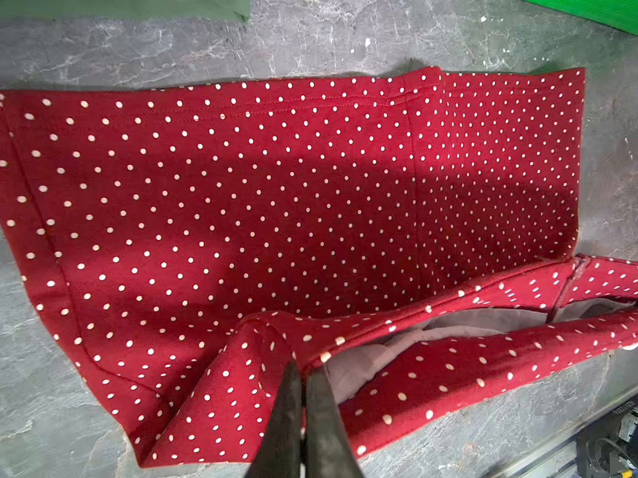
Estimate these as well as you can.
Please tell me the depth of the point at (601, 59) as seen from the camera. In centimeters, please. Number only. 33.6
Depth estimate for the point at (226, 71), please. In centimeters, please. Number only. 17.7
Work out how far the point at (393, 85) is from the camera's viewpoint. In centimeters, please. Number only. 21.7
